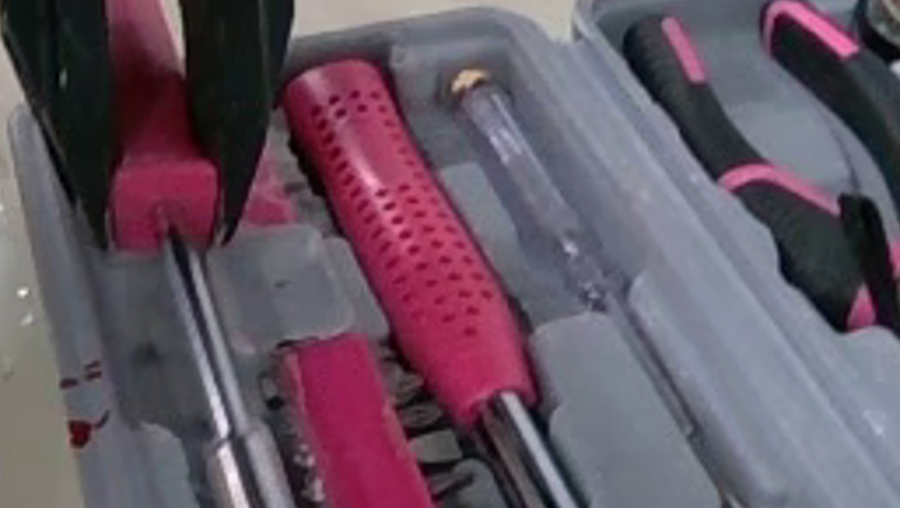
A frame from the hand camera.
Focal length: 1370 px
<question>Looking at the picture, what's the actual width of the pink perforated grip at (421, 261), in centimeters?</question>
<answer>2.1 centimeters.</answer>
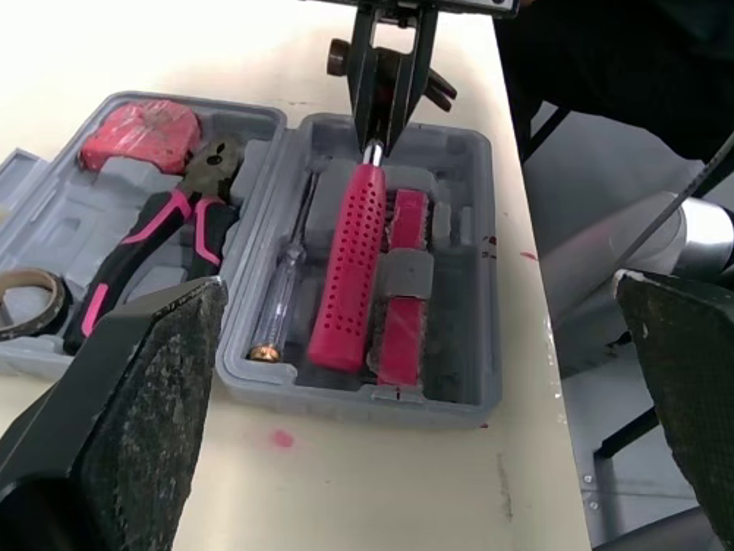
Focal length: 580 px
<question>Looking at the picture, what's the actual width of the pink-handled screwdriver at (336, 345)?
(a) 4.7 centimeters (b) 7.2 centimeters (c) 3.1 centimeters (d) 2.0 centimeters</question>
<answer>(d)</answer>
